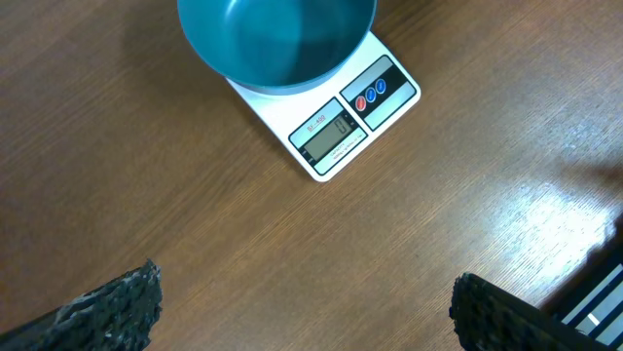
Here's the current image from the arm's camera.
Checking: how far is the scale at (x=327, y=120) from my camera right now? (Unit: inches) No need to be exact. Don't use digits. -> Thirteen inches.
Is the target, the scale, left or right of where the fingers are? -> Right.
